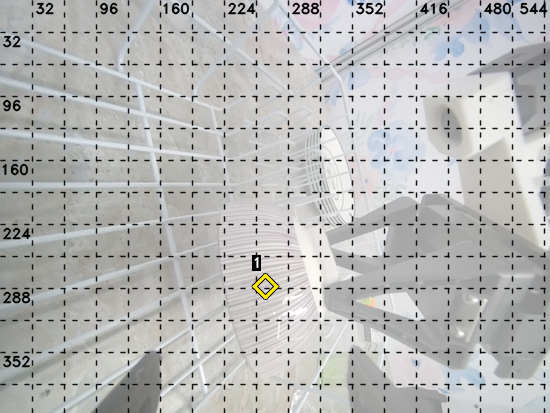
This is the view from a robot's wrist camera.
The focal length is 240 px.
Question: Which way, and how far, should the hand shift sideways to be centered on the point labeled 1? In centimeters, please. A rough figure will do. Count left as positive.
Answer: -1

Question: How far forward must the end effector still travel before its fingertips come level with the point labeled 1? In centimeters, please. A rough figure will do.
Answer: 4

